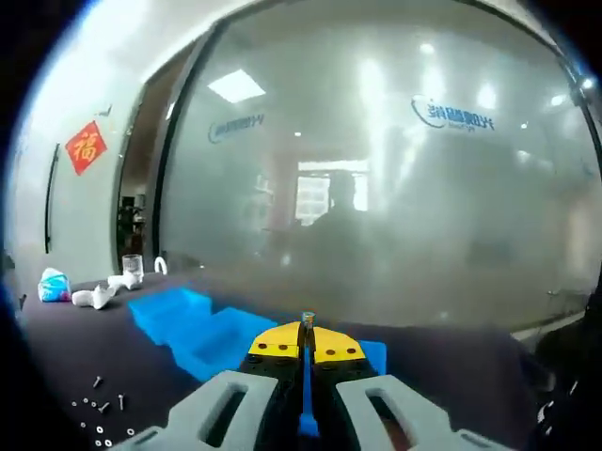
Relative to the camera, the surface at (x=267, y=102) is deeper than the surface at (x=406, y=255) by 4 inches.
Of the surface at (x=384, y=366) and the surface at (x=275, y=176), nearest the camera position is the surface at (x=384, y=366).
Measured in 3D, the distance from the surface at (x=406, y=255) to the surface at (x=212, y=269) is 23 inches.
The scene depth at the surface at (x=245, y=327) is 13 inches.
Measured from the camera, the surface at (x=212, y=269) is 23 inches away.
In camera coordinates, the surface at (x=457, y=177) has a depth of 14 inches.
The actual distance between the surface at (x=245, y=327) and the surface at (x=275, y=176) is close to 14 inches.
